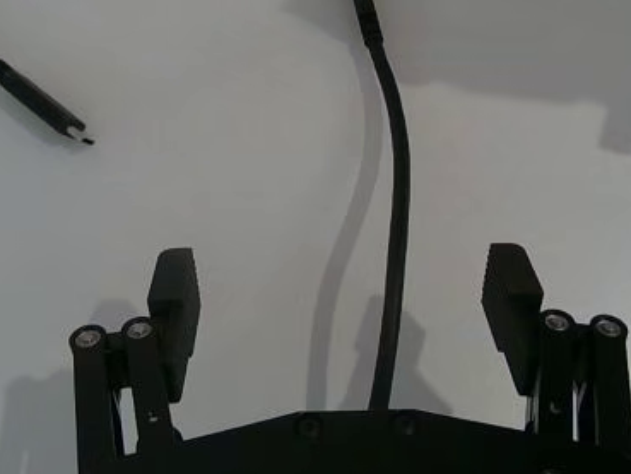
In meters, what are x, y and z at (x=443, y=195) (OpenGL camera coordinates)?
(0.042, 0.014, -0.223)

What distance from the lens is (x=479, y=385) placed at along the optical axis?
0.659 ft

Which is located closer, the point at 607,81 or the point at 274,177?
the point at 274,177

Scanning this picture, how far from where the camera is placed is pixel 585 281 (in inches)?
8.66

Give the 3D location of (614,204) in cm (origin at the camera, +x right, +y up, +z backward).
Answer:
(10.4, 1.1, -23.3)

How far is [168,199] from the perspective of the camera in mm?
207

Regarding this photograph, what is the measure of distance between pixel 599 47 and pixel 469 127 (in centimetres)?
7.2

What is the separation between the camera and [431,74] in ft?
0.788

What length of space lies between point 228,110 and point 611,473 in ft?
0.521

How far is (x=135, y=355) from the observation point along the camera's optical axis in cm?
14.3

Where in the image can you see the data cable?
(401, 153)

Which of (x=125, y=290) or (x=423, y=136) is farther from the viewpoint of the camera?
(x=423, y=136)

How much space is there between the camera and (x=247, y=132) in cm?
22.0

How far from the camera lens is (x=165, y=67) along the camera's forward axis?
223 millimetres

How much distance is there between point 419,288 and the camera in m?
0.209

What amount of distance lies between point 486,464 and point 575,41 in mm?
204

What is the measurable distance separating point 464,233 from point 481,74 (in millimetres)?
65
